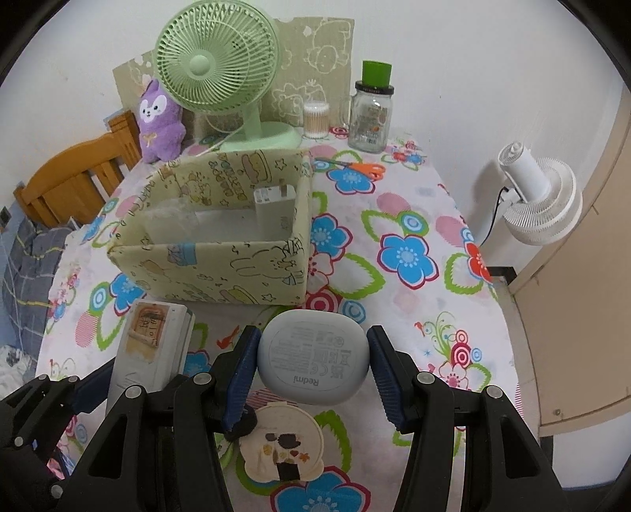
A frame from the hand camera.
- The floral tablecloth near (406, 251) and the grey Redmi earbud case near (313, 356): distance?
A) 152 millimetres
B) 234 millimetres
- B)
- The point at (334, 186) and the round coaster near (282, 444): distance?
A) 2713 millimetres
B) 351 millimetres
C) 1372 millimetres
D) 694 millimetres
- B)
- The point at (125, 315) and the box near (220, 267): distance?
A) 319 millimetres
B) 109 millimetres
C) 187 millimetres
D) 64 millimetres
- C)
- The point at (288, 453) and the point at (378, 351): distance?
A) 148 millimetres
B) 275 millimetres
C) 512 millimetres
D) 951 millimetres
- A)
